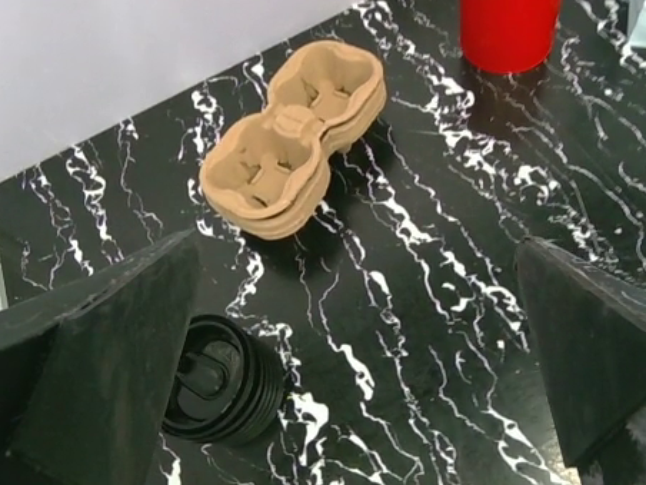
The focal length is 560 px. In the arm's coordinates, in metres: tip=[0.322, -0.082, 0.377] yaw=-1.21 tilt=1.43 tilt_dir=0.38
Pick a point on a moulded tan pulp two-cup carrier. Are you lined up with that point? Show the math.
Moulded tan pulp two-cup carrier: pixel (266, 173)
Going straight down, the gripper lands at: (427, 436)
Gap right in the picture ≈ -0.145 m
Gap up in the picture ≈ 0.236 m
Picture right, in the arm's axes = (cos(yaw), sin(yaw)) = (cos(-1.21), sin(-1.21)) = (0.353, -0.936)
Picture up, in the arm's axes = (-sin(yaw), cos(yaw)) = (0.936, 0.353)
Move = gap right · picture right + gap up · picture up = -0.145 · (0.353, -0.936) + 0.236 · (0.936, 0.353) = (0.170, 0.219) m
Target = tip + move = (0.322, -0.082) + (0.170, 0.219) = (0.492, 0.137) m
Length of the move = √(0.170² + 0.219²) = 0.277 m
Lined up (within 0.02 m)? 0.277 ≥ 0.02, so no
